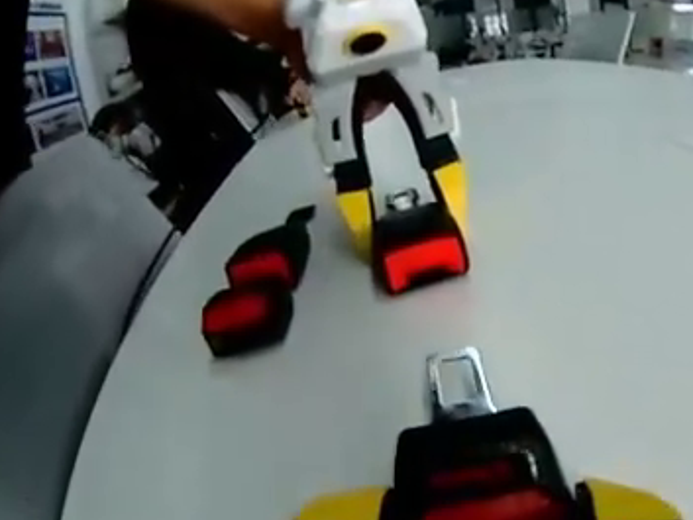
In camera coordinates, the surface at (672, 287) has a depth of 0.163 m.
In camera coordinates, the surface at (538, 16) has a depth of 5.188 m.
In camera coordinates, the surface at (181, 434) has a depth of 0.193 m.
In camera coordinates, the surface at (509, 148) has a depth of 0.422 m.
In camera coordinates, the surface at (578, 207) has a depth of 0.264 m.
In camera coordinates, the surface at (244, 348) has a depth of 0.225 m.
